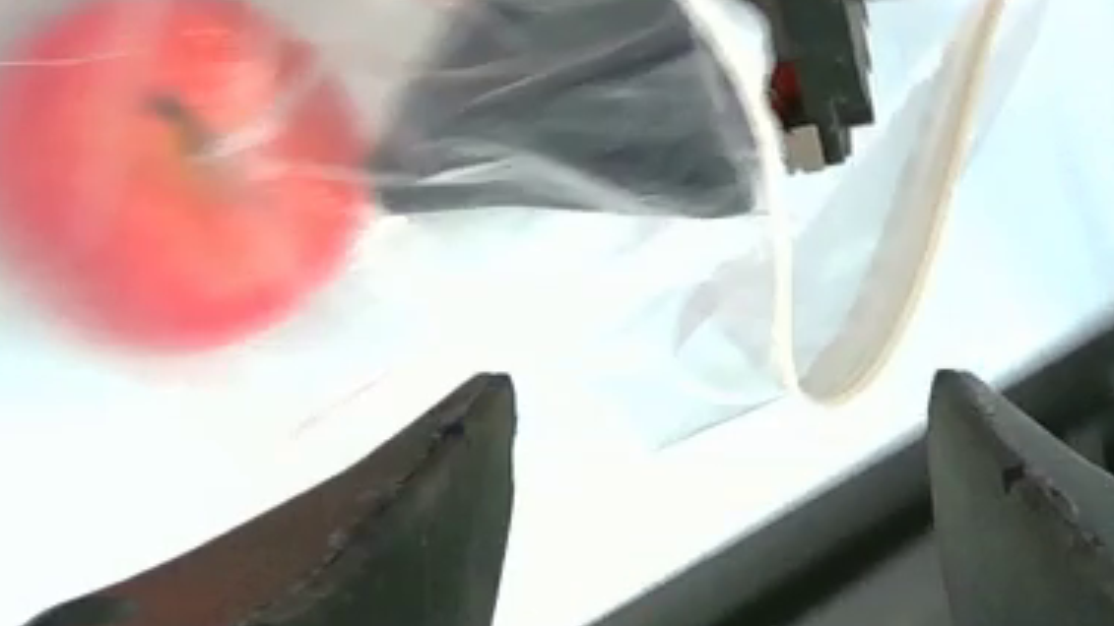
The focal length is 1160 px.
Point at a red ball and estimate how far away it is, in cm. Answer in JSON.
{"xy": [163, 169], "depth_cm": 27.5}
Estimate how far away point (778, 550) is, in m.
0.415
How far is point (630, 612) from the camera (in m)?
0.375
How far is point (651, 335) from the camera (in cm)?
37.5
